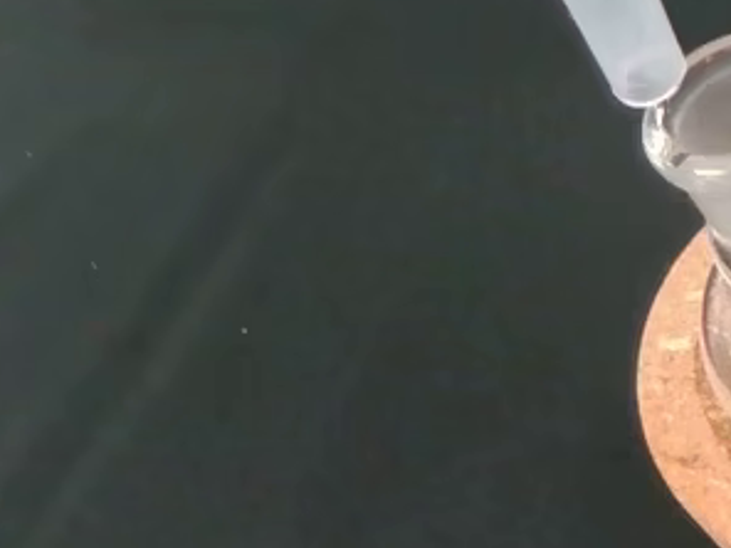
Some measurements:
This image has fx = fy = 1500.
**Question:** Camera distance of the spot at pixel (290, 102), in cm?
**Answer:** approximately 38.6 centimeters

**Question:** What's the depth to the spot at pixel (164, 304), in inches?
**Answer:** approximately 14.6 inches

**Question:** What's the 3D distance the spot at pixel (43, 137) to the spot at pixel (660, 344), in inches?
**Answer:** approximately 9.1 inches

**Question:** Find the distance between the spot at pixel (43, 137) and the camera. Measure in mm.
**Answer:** approximately 432 millimeters

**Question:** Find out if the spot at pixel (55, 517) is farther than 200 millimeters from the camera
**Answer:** yes

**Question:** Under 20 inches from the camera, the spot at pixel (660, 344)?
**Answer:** yes

